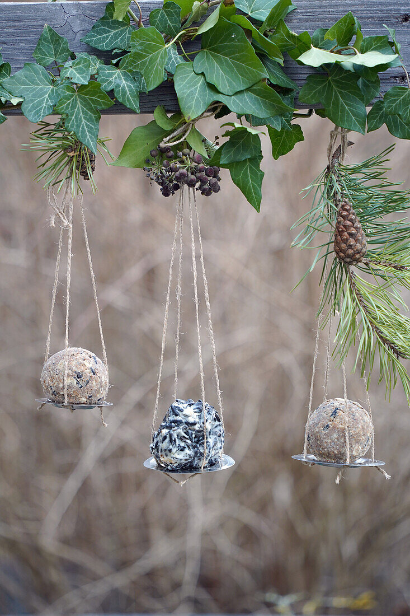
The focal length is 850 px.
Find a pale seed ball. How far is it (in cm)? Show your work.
Position in the image: (77, 377)
Endpoints: (41, 373), (108, 382)
Size in pixels = sqrt((108 - 41)**2 + (382 - 373)**2) = 68 px
Real size ~ 6.4 cm
Distance from the camera = focal length * real size / size in pixels = 850 * 6.4 / 68 = 80.0 cm
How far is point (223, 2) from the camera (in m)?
0.68
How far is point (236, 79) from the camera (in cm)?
67.5
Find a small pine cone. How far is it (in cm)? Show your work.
Position in the image: (349, 236)
Endpoints: (344, 199), (353, 263)
Size in pixels = sqrt((353 - 344)**2 + (263 - 199)**2) = 65 px
Real size ~ 5.4 cm
Distance from the camera = focal length * real size / size in pixels = 850 * 5.4 / 65 = 70.6 cm
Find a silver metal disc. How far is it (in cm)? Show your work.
Position in the image: (336, 464)
Endpoints: (292, 456), (383, 464)
Size in pixels = sqrt((383 - 292)**2 + (464 - 456)**2) = 91 px
Real size ~ 8.2 cm
Distance from the camera = focal length * real size / size in pixels = 850 * 8.2 / 91 = 76.6 cm
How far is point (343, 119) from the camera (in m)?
0.69
